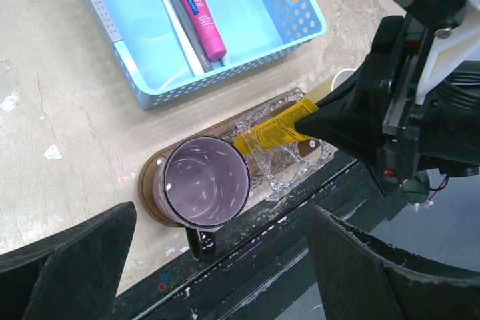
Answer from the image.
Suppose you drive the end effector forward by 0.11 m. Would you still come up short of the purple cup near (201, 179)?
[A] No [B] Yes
B
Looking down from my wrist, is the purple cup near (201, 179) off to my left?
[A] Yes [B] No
A
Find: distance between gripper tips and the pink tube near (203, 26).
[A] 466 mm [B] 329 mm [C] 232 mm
B
